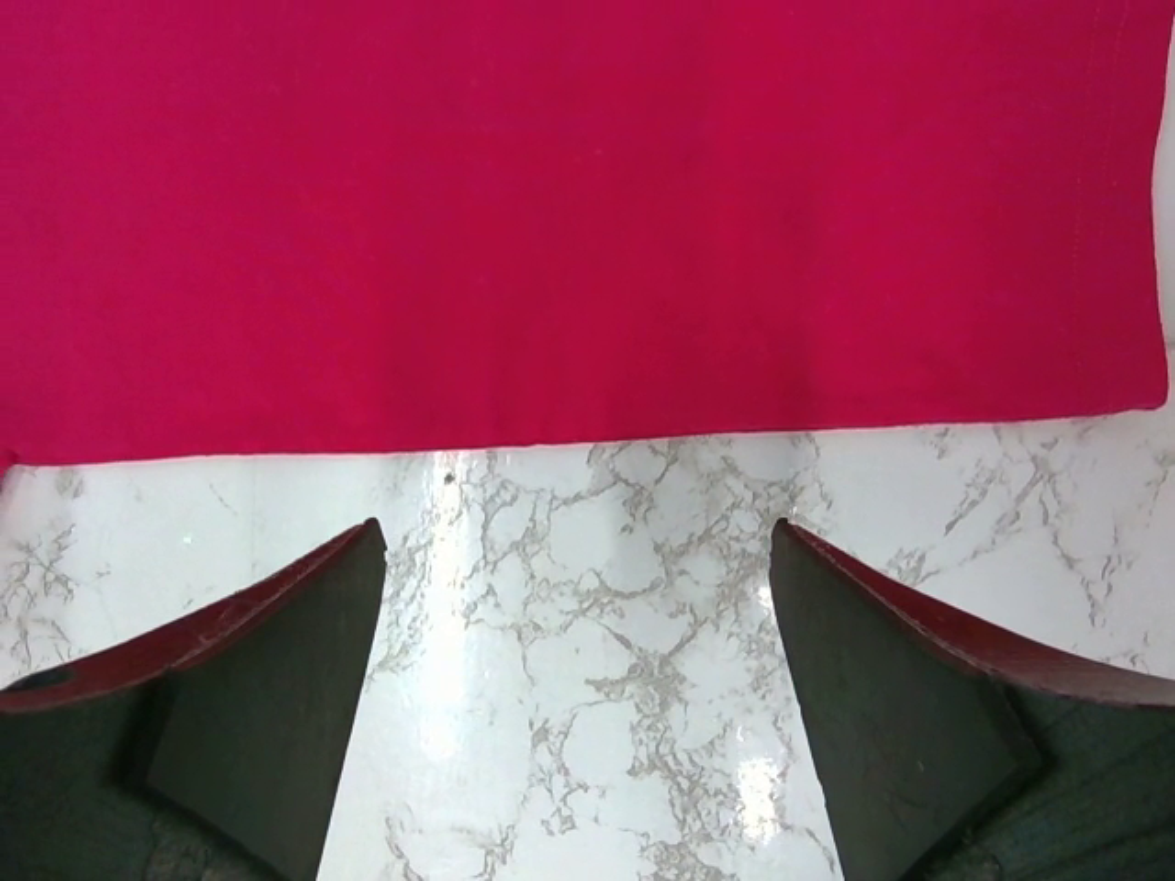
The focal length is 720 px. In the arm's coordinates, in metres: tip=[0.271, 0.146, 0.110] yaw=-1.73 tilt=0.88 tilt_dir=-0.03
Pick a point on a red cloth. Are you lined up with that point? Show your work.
Red cloth: at (307, 224)
Going straight down, the gripper lands at: (623, 503)
Offset right in the image ≈ -0.113 m
Offset up in the image ≈ 0.100 m
Image right, in the arm's axes = (cos(yaw), sin(yaw)) = (cos(-1.73), sin(-1.73)) = (-0.159, -0.987)
Image up, in the arm's axes = (-sin(yaw), cos(yaw)) = (0.987, -0.159)
Move = offset right · image right + offset up · image up = -0.113 · (-0.159, -0.987) + 0.100 · (0.987, -0.159) = (0.117, 0.096) m
Goal = tip + move = (0.271, 0.146) + (0.117, 0.096) = (0.388, 0.242) m
Distance to move = √(0.117² + 0.096²) = 0.151 m
Lined up (within 0.02 m)? 0.151 ≥ 0.02, so no
